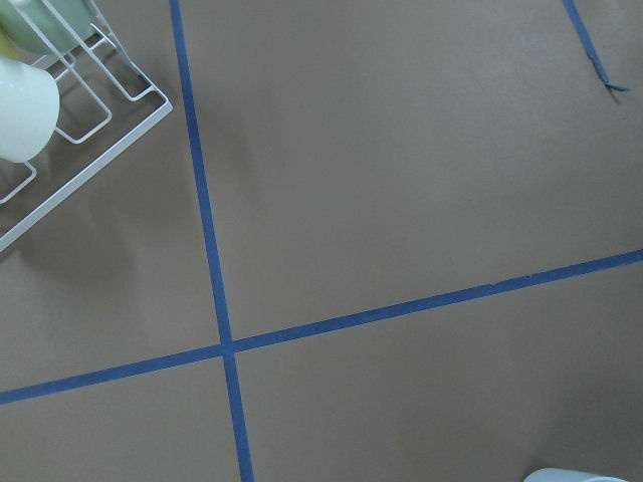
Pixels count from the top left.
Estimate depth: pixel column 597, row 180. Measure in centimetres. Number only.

42.9

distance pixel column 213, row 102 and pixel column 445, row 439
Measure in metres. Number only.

0.371

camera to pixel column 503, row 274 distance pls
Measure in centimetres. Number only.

40.8

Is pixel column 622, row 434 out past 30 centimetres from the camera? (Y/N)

Y.

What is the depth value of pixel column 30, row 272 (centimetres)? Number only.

42.0

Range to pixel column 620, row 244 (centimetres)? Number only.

41.3

